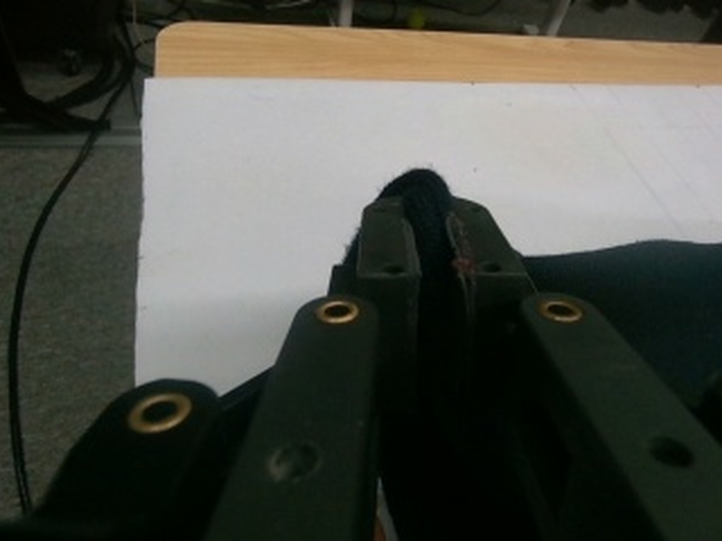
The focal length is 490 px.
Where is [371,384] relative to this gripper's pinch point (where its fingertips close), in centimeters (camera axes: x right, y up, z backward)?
(-1.1, -1.9, 4.4)

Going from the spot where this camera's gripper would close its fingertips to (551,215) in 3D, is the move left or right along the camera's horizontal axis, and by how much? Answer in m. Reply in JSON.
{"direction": "right", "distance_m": 0.091}

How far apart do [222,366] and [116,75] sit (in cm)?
137.9

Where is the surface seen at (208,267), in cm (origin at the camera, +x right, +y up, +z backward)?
(-6.4, 0.1, -21.1)

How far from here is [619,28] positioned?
1964 millimetres

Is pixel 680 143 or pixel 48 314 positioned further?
pixel 48 314

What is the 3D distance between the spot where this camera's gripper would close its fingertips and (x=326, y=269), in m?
0.112

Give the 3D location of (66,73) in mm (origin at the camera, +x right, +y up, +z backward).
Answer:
(-742, 500, -1286)

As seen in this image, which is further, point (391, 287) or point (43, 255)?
point (43, 255)

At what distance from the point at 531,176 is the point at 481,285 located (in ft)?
0.700

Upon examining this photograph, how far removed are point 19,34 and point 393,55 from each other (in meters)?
1.272

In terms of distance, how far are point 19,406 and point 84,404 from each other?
9.3 cm

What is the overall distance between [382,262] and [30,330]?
0.974 m

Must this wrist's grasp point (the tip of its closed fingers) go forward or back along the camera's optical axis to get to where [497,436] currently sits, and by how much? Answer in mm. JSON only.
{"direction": "back", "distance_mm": 24}

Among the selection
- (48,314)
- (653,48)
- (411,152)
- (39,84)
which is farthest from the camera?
(39,84)

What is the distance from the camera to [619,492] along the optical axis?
0.047 meters

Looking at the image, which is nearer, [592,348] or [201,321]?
[592,348]

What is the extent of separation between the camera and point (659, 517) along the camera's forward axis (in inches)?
1.67

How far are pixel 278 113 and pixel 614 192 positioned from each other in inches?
7.82

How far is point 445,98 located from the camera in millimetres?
311

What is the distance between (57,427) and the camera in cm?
78.9

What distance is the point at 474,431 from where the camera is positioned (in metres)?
0.085

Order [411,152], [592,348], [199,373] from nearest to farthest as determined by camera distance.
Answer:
[592,348], [199,373], [411,152]

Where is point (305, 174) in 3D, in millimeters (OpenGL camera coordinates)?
(-27, 48, -251)

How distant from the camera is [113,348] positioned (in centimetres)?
87.2

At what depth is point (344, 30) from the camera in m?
0.379

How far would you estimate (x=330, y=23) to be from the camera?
5.255 feet
